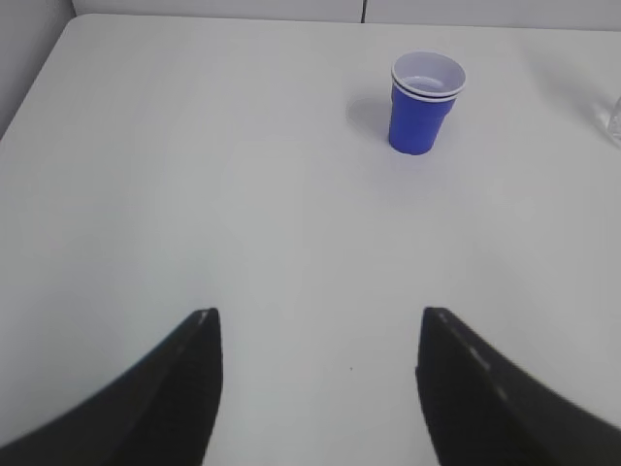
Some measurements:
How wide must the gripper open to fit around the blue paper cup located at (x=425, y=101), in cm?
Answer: Looks like 5.8 cm.
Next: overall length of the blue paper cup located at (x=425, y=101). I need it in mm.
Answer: Best guess, 101 mm.
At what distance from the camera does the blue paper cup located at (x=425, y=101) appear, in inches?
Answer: That's 17.7 in.
